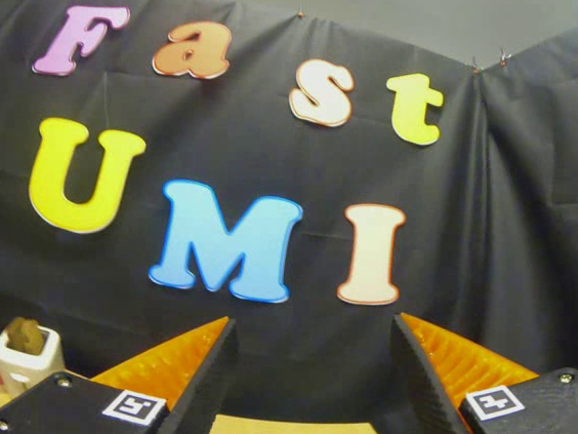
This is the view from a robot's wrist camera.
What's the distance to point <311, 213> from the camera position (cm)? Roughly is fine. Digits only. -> 83
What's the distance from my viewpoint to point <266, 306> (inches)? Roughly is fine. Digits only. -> 31
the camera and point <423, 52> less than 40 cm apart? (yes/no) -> No
